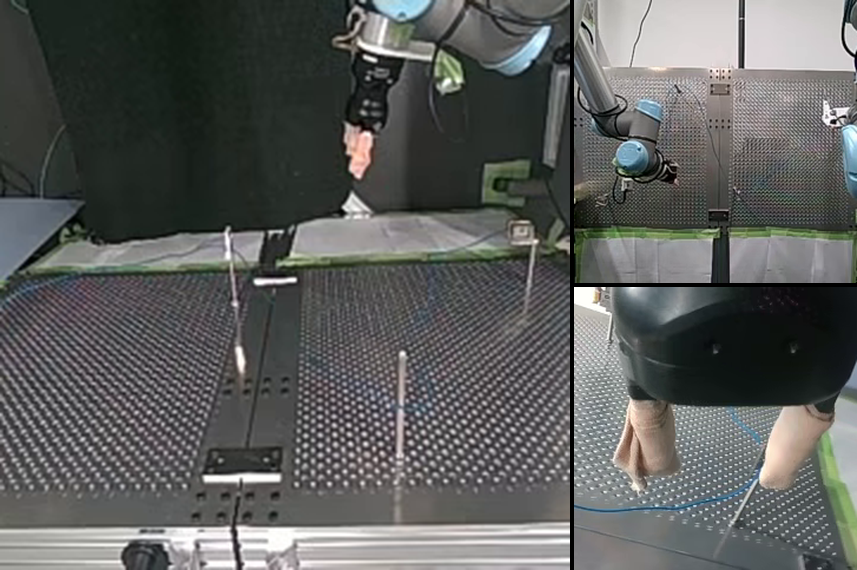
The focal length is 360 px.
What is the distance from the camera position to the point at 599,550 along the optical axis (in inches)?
17.95

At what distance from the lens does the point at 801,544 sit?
1.898 feet

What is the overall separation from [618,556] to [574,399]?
34.9 cm

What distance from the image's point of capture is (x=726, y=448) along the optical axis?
71.9cm

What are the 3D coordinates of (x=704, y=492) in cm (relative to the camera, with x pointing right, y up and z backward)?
(-1.9, -10.9, -60.1)

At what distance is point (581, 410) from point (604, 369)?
0.539 ft

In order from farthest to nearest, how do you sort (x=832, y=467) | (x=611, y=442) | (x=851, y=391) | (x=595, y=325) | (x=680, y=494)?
(x=851, y=391)
(x=595, y=325)
(x=832, y=467)
(x=611, y=442)
(x=680, y=494)

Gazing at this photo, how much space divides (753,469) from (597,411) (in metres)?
0.32

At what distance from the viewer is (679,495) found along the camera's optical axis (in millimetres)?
578

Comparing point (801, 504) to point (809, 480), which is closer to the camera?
point (801, 504)

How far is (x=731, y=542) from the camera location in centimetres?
53.6

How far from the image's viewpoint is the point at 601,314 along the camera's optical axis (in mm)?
1023

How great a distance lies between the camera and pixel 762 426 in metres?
0.83

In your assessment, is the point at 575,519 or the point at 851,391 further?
the point at 851,391

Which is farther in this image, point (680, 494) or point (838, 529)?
point (838, 529)

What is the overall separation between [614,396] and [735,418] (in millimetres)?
271

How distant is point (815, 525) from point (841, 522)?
6.2cm

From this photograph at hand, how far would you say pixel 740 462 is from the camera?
27.50 inches

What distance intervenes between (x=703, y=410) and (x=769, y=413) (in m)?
0.18

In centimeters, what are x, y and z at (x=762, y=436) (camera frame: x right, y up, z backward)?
(10.3, -1.7, -79.4)

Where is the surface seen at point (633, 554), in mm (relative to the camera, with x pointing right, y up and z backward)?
(-109, -167, -468)

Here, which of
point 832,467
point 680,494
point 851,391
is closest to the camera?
point 680,494

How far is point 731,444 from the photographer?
28.89 inches
